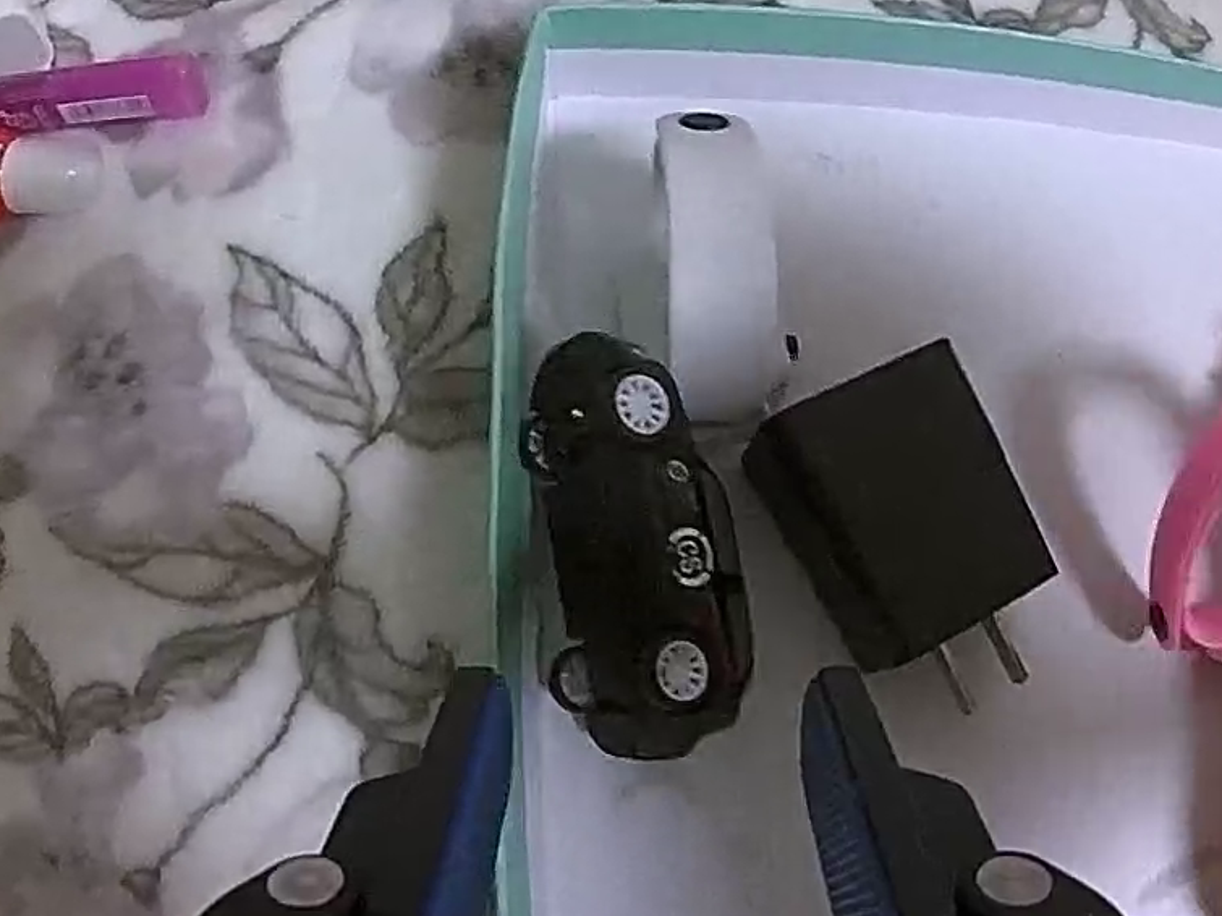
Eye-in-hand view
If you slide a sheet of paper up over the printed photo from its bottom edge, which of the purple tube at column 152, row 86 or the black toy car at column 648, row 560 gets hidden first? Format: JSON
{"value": "the black toy car"}

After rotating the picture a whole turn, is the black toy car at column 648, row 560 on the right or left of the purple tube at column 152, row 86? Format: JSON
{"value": "right"}

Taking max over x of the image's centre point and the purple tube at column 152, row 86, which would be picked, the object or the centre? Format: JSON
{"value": "the centre"}

